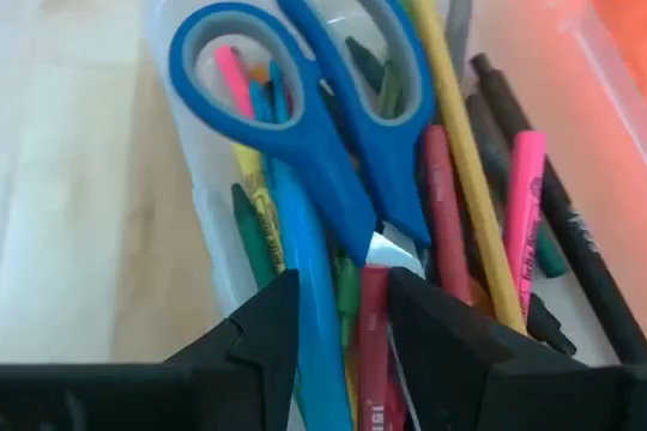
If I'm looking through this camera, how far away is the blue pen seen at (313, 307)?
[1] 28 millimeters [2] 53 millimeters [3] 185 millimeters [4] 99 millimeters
4
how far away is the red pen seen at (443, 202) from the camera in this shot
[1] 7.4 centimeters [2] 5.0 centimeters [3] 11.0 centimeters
3
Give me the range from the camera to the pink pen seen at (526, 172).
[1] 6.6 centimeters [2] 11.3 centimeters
2
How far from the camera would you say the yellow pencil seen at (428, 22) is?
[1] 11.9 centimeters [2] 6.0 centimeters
1
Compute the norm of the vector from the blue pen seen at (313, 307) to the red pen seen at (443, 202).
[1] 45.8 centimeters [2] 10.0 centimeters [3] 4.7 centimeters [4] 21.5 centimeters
3
